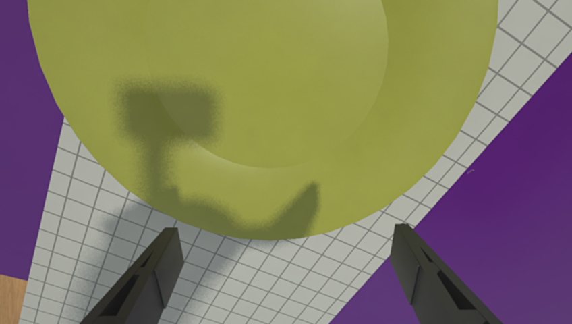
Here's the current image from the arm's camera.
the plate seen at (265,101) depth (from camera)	17.0 cm
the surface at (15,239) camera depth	21.8 cm
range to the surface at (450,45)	15.0 cm
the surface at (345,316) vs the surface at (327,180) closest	the surface at (327,180)
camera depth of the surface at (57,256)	22.5 cm
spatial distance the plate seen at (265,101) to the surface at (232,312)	18.0 cm
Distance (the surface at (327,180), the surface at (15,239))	22.2 cm
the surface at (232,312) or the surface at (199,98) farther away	the surface at (232,312)
